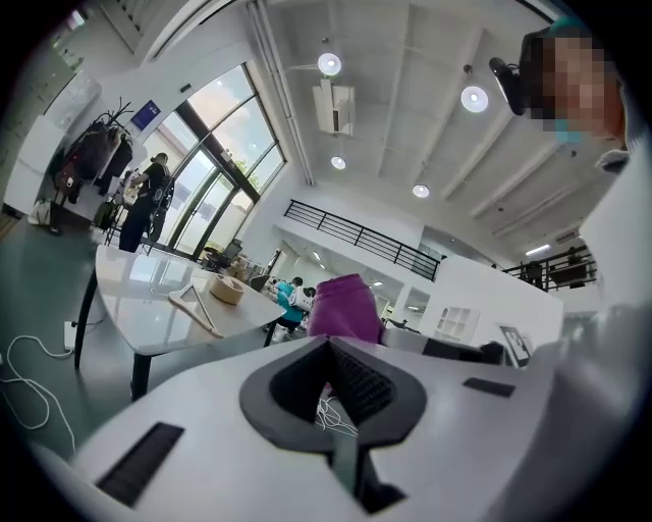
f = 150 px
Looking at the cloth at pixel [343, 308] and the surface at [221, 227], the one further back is the surface at [221, 227].
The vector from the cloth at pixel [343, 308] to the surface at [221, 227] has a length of 5.09 m.
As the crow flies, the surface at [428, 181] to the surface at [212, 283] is 7.13 m.
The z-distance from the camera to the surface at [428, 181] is 5.02 m.
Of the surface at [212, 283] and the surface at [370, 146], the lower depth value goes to the surface at [212, 283].
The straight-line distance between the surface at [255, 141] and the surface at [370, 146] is 3.83 m.
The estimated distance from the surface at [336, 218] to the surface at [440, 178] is 4.34 m.
